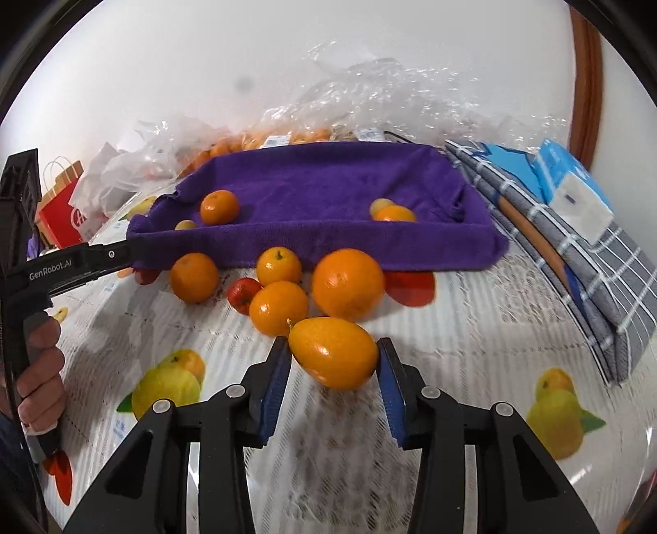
> Taking the egg-shaped orange fruit at [334, 358] as the closer one, how much farther is the surface at [207, 281]? Roughly is fine.
0.07 m
> Of the two, the worktop at [472, 328] and the surface at [197, 217], which is closest to the camera?
the worktop at [472, 328]
> how far away is the surface at [229, 100] from the camera in this shot
Roughly is fine.
0.41 m
